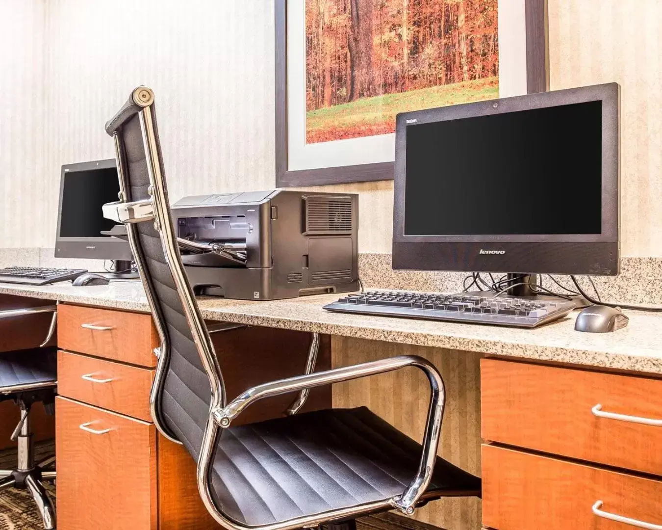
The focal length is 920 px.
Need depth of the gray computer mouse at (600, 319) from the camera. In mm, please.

Roughly 1554 mm.

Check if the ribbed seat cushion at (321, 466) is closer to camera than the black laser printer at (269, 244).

Yes.

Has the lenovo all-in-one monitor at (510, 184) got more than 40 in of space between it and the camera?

Yes.

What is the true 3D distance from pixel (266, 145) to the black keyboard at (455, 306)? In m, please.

Roughly 1.245 m.

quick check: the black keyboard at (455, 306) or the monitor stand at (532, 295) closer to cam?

The black keyboard.

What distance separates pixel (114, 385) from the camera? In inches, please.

Roughly 83.7 in.

